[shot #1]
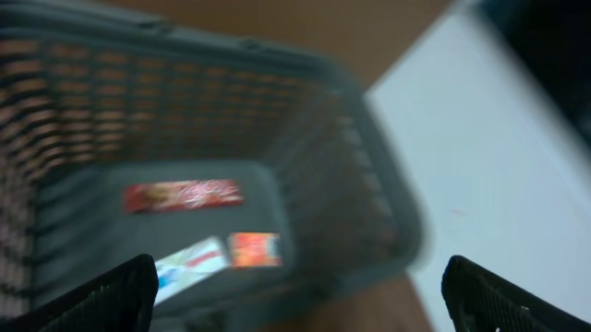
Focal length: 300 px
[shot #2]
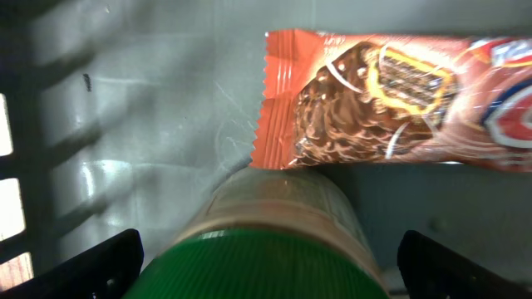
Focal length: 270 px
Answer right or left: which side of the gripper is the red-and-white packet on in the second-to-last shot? Left.
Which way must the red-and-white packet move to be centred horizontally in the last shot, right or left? Left.
